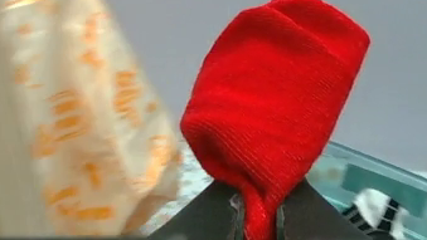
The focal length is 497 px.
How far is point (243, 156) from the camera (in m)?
0.098
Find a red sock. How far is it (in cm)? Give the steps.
Pixel: (273, 97)
Opposite edges: (183, 116), (309, 168)
Apparent size = √((309 - 183)² + (168 - 116)²) = 136 px
Real size ≈ 2.8 cm
Distance from the camera = focal length · real size / apparent size = 497 · 2.8 / 136 = 10.2 cm
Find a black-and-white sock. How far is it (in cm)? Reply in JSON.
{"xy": [375, 213], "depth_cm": 70.3}
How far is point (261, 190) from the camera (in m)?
0.098
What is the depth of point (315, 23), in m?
0.111
